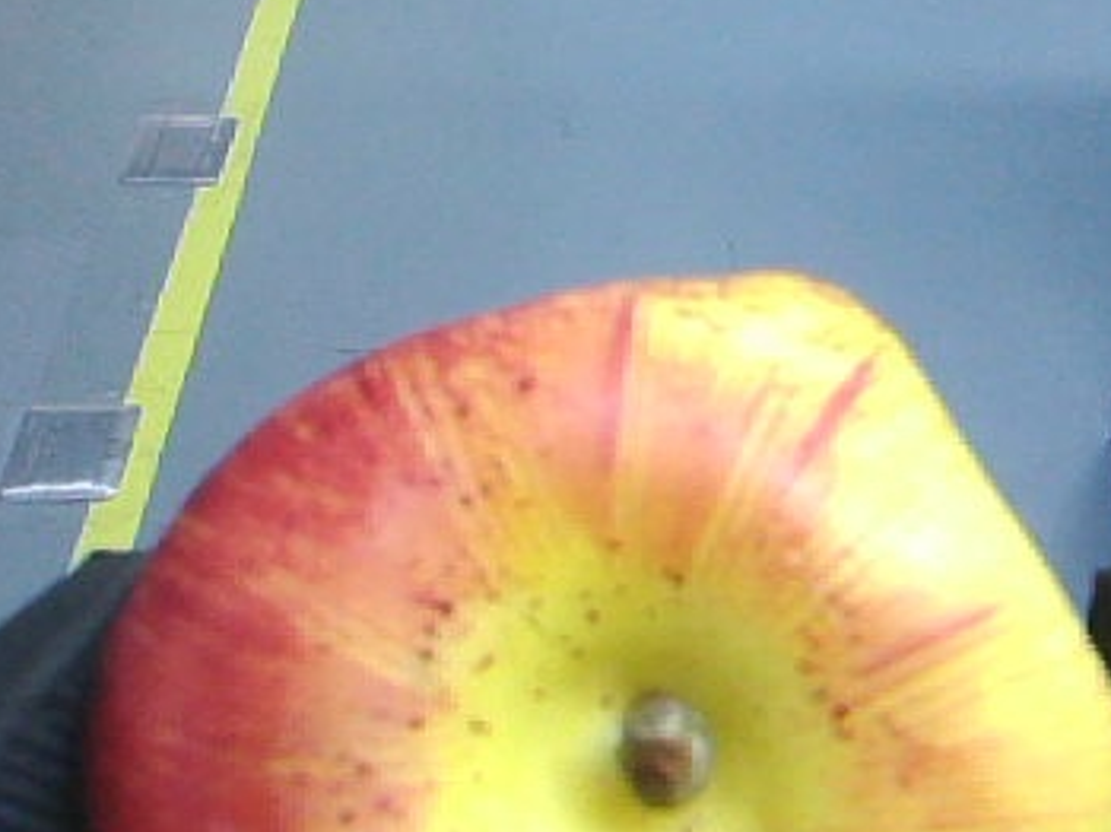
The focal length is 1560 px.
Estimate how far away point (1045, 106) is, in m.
1.84
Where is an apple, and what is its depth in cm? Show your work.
Location: (611, 709)
Edges: (103, 682), (1106, 682)
Apparent size = 1106 - 103 = 1003 px
Physical size: about 6.4 cm
Depth = focal length * physical size / apparent size = 1560 * 6.4 / 1003 = 10.0 cm
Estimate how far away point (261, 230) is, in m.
1.76
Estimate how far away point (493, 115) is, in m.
1.87
